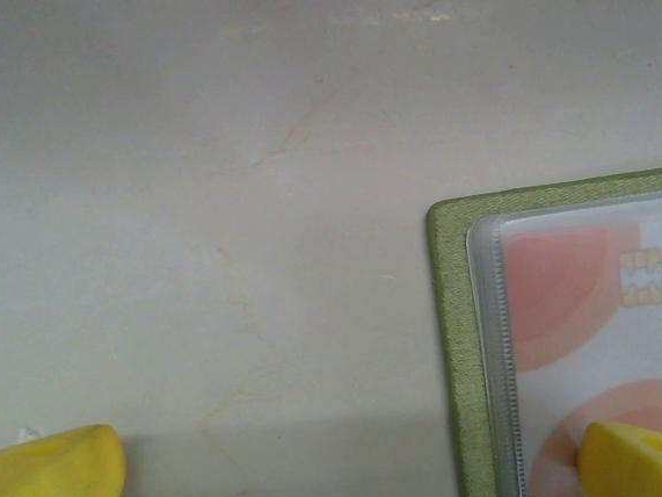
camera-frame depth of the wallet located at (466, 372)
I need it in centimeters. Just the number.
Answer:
9.9
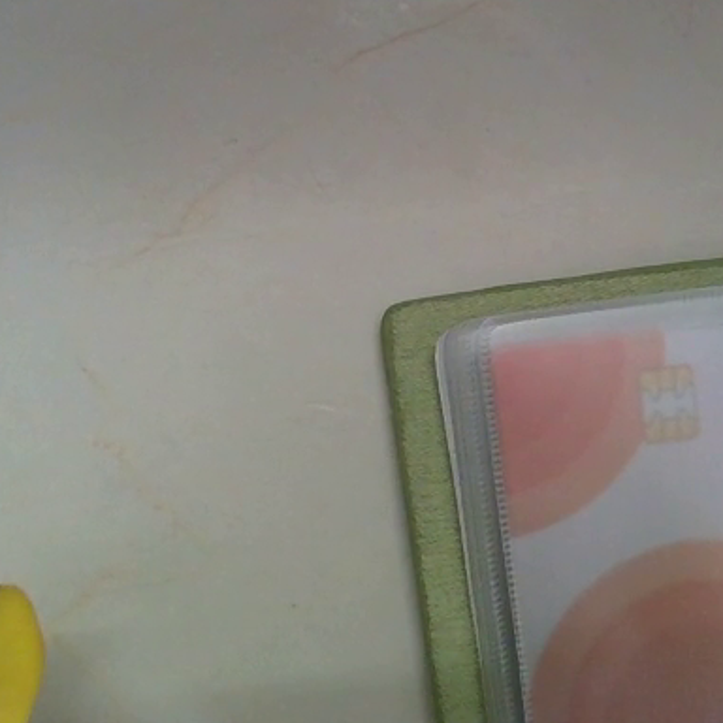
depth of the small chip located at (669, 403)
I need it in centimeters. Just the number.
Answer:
11.2
